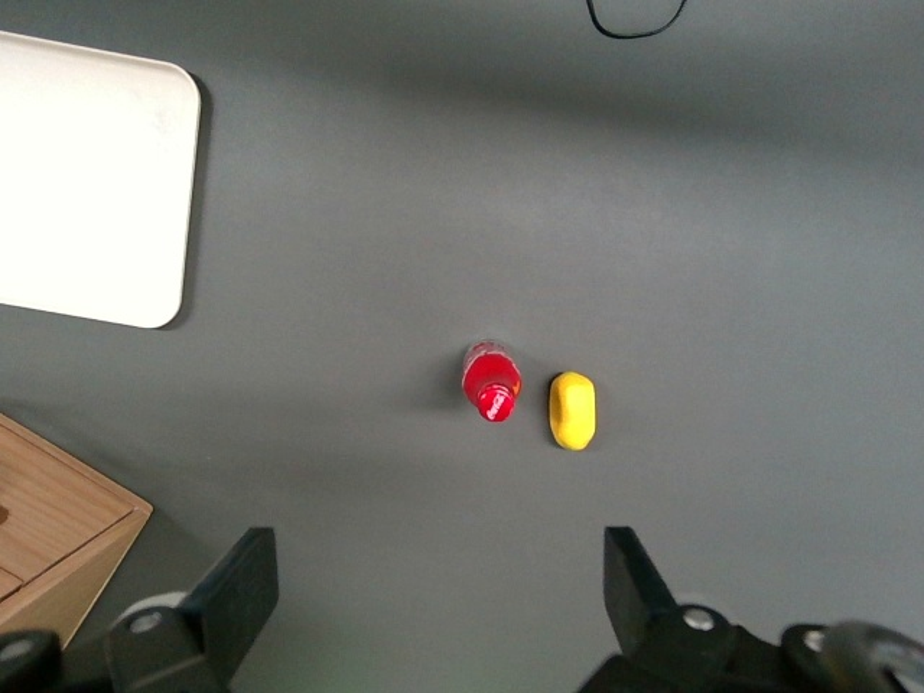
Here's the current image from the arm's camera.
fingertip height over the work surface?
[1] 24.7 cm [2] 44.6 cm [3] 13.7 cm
2
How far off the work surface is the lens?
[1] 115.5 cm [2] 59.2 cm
2
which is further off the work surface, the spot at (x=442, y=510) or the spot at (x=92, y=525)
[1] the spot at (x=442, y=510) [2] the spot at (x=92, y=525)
2
